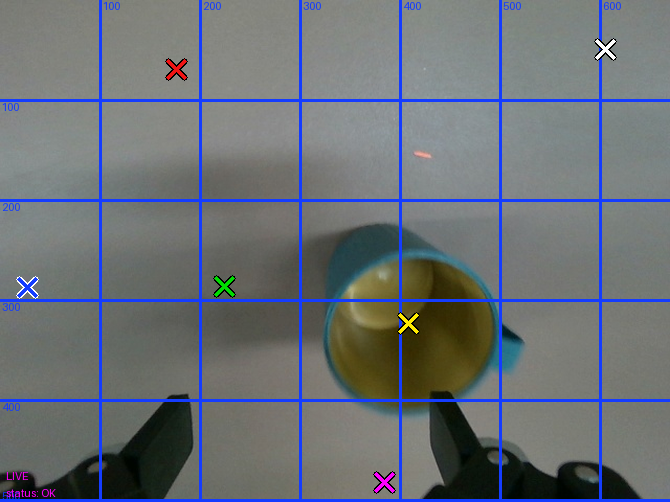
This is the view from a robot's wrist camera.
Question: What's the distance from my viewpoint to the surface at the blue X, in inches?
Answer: 10.8 inches.

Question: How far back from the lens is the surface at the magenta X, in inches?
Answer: 12.7 inches.

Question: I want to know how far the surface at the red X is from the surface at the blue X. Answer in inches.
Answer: 7.1 inches.

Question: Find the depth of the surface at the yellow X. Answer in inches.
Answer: 11.2 inches.

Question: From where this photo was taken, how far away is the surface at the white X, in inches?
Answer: 9.9 inches.

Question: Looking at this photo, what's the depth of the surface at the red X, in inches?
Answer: 9.6 inches.

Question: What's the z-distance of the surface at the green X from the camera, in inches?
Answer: 11.0 inches.

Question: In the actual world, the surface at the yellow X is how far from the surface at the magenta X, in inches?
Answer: 5.5 inches.

